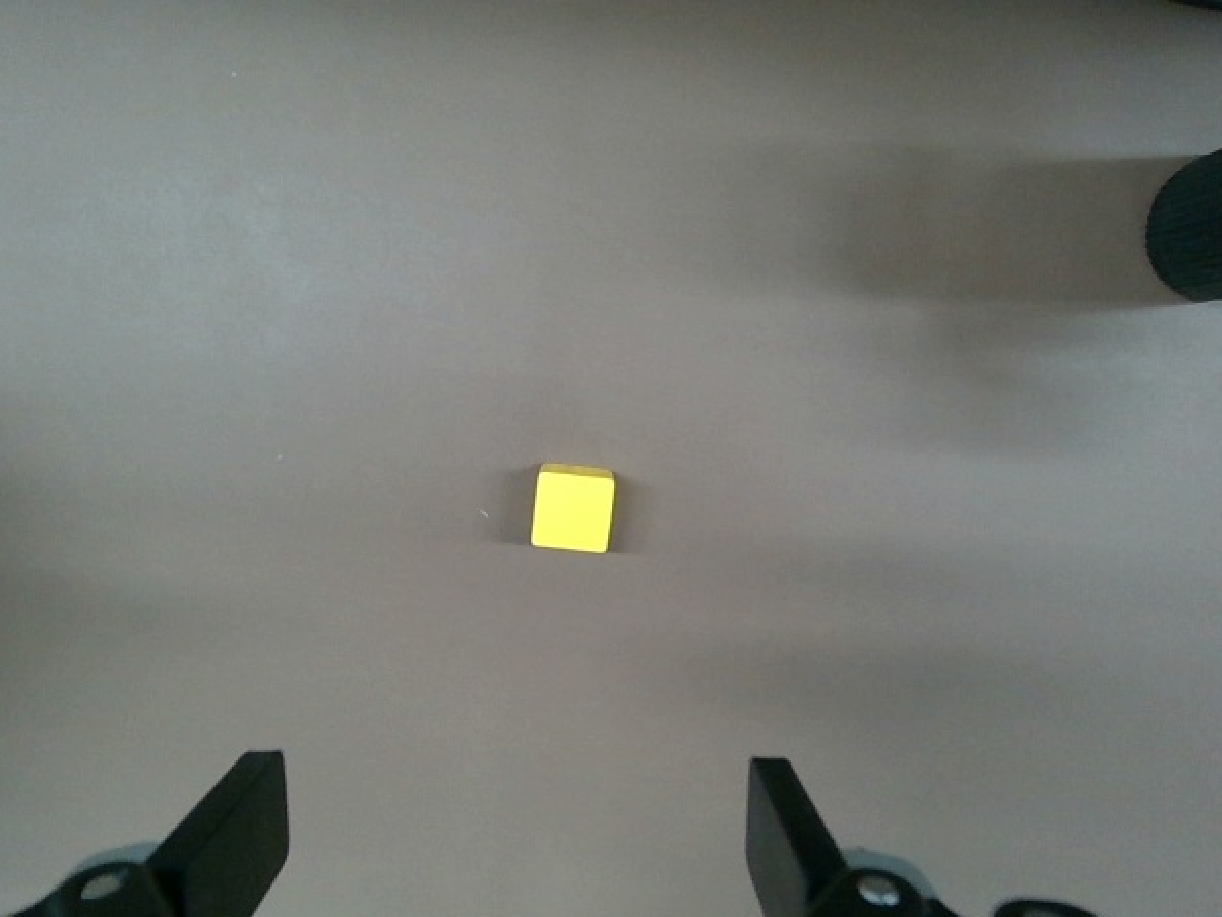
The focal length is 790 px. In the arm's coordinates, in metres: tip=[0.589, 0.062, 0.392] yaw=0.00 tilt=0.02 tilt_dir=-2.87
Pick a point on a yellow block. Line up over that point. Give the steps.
Yellow block: pixel (574, 497)
Spot straight below the gripper: (567, 515)
Error right in the image: about 0.005 m
Error up in the image: about 0.013 m
Image right, in the arm's axes = (cos(yaw), sin(yaw)) = (cos(0.00), sin(0.00)) = (1.000, 0.000)
Image up, in the arm's axes = (-sin(yaw), cos(yaw)) = (0.000, 1.000)
Move = error right * image right + error up * image up = 0.005 * (1.000, 0.000) + 0.013 * (0.000, 1.000) = (0.005, 0.013) m
New position = tip + move = (0.589, 0.062) + (0.005, 0.013) = (0.594, 0.075) m
Distance to move = sqrt(0.005^2 + 0.013^2) = 0.014 m
Lined up before the move (within 0.02 m)? 0.014 < 0.02, so yes
